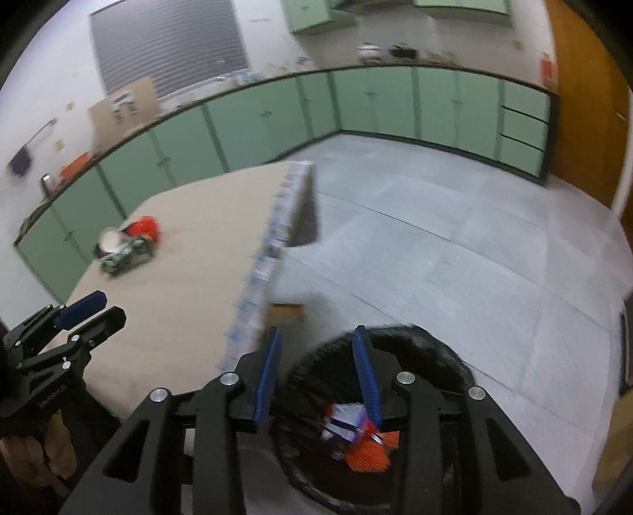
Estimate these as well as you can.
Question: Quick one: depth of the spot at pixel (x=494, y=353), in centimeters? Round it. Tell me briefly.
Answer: Looks like 60 centimetres.

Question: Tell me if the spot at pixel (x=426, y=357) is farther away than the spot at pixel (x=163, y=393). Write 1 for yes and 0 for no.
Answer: 1

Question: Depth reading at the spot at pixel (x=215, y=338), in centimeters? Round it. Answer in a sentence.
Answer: The spot at pixel (x=215, y=338) sits about 23 centimetres away.

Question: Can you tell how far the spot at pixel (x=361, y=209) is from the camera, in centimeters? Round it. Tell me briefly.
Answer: Somewhere near 126 centimetres.

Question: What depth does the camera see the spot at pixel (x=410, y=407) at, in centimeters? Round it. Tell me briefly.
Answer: Depth: 6 centimetres.

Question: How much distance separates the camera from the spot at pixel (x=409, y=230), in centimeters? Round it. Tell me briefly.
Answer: Estimated at 108 centimetres.

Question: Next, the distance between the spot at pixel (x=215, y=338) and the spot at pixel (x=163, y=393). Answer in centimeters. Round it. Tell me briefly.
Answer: 18 centimetres or so.

